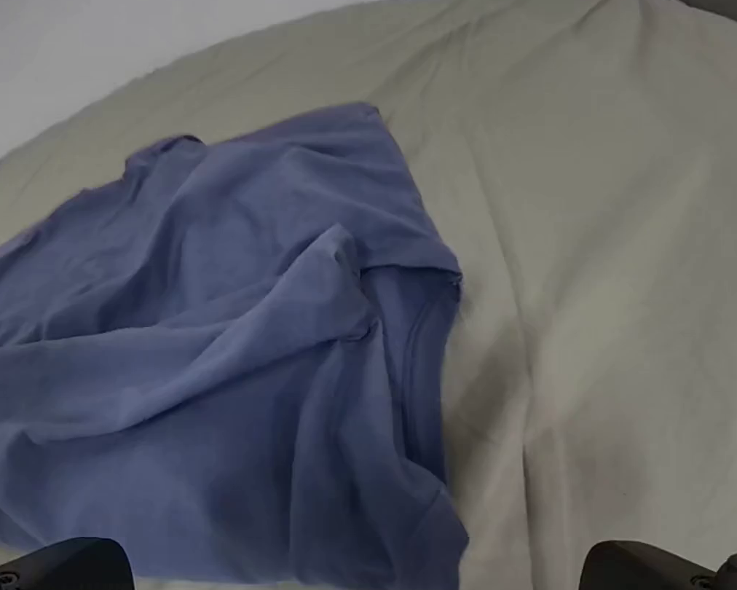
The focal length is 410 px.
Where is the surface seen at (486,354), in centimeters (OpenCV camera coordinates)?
(5.3, 2.6, 18.0)

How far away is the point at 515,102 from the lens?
0.308 metres

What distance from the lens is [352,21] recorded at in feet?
1.988

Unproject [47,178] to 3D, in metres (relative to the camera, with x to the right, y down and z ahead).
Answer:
(-0.487, -0.198, 0.499)

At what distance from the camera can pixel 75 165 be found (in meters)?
0.482

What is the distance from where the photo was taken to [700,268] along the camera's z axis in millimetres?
182

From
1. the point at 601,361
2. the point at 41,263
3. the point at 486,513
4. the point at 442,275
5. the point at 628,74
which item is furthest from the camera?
the point at 41,263

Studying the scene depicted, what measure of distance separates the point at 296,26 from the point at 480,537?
83.4 cm

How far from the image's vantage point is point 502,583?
11.9 centimetres

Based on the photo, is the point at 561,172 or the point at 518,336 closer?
the point at 518,336

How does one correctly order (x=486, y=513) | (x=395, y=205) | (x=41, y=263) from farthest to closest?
(x=41, y=263)
(x=395, y=205)
(x=486, y=513)

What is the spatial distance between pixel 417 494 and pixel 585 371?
90 millimetres

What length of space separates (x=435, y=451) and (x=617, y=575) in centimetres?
8.8

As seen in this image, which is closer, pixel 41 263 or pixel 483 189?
pixel 483 189

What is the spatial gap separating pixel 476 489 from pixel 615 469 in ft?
0.191

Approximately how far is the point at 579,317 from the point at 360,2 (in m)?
0.962

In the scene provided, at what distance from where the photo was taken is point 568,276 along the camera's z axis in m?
0.196

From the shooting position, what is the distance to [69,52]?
78.8cm

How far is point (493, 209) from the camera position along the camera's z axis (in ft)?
0.772

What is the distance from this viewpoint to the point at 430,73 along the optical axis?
37.1cm

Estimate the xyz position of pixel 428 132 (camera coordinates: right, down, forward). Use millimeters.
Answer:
(45, -124, 299)

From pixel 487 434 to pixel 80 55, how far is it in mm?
1243

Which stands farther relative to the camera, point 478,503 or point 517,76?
point 517,76
